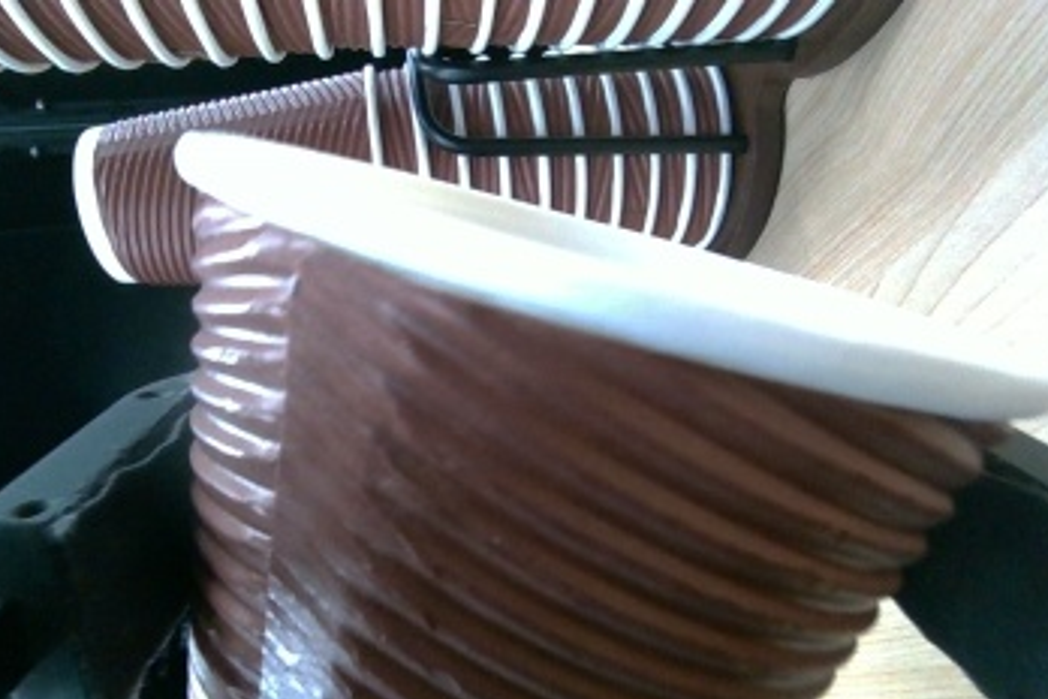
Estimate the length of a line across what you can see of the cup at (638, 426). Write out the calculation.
True size ≈ 8.0 cm
Edge pixels: (197, 426), (998, 426)
Apparent size = 998 − 197 = 801 px
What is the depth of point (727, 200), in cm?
24.9
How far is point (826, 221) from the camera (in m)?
0.213
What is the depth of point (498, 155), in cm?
22.7
